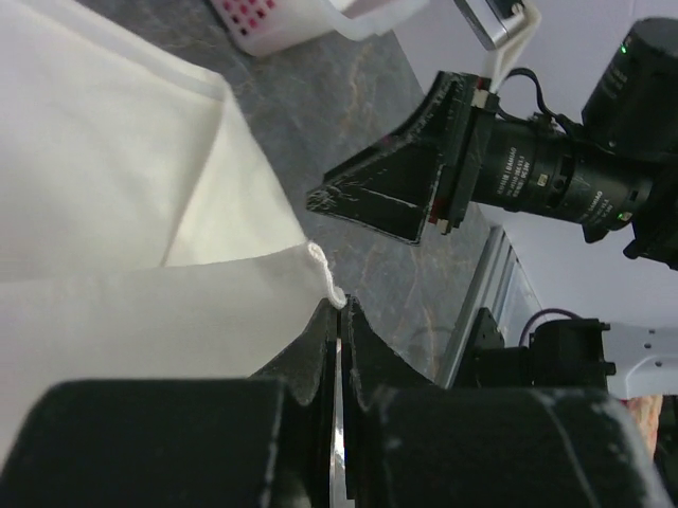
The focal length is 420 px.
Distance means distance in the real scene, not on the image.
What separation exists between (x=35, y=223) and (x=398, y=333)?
12.30 inches

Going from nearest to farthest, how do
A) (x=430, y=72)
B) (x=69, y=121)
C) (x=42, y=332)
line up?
(x=42, y=332), (x=69, y=121), (x=430, y=72)

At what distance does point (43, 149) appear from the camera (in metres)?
0.213

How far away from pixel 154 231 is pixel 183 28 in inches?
6.38

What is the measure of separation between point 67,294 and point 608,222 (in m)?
0.314

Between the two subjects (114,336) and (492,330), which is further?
(492,330)

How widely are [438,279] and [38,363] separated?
406 millimetres

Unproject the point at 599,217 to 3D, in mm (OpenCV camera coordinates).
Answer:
(160, -24, 258)

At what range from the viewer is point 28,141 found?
0.684 feet

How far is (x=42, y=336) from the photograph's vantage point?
7.60 inches

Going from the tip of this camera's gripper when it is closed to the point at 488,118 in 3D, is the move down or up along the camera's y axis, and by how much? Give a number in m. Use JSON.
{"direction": "up", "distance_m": 0.097}

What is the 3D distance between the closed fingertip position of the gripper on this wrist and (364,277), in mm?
247

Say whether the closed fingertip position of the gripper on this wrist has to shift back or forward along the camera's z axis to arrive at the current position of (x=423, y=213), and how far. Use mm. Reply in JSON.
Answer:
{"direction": "forward", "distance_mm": 106}

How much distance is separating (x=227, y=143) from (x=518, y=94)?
453 millimetres

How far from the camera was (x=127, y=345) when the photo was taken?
20.8cm

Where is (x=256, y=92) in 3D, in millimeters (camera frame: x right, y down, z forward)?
(-73, -136, 343)

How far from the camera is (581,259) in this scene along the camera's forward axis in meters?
0.695

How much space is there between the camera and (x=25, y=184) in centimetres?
20.3

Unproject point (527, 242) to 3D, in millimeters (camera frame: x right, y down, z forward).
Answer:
(317, -23, 721)

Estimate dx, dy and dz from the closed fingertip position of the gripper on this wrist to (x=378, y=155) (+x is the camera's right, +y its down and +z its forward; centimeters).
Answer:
(2.2, -8.0, 10.4)

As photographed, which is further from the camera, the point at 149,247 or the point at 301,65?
the point at 301,65

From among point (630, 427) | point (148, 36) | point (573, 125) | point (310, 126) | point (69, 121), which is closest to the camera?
point (630, 427)

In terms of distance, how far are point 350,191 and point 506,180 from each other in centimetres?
9.7

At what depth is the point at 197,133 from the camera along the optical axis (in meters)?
0.289

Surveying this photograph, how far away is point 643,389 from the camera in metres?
0.389

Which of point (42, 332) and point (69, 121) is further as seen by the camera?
point (69, 121)

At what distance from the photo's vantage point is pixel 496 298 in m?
0.624
